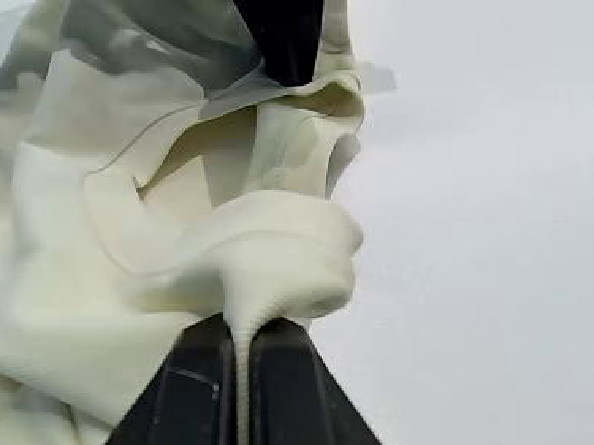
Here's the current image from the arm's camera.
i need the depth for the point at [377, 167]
around 20.9 cm

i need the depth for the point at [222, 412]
around 6.2 cm

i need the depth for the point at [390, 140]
around 21.7 cm

